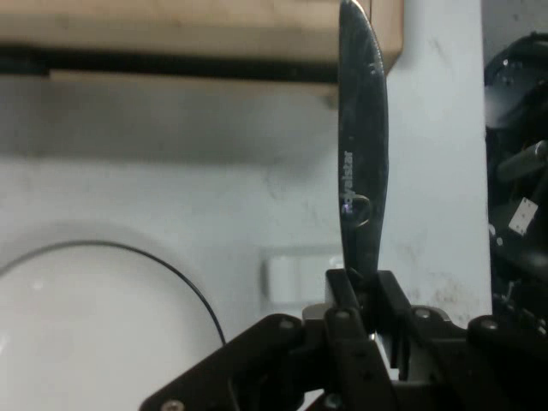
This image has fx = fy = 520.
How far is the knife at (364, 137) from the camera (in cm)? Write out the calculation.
True size ≈ 1.7 cm
Edge pixels: (338, 137), (387, 137)
Size in the image = 387 - 338 = 49 px
Distance from the camera = focal length × true size / size in the image = 520 × 1.7 / 49 = 18.0 cm
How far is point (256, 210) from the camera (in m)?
0.375
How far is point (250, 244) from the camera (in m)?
0.372
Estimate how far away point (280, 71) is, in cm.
31.8
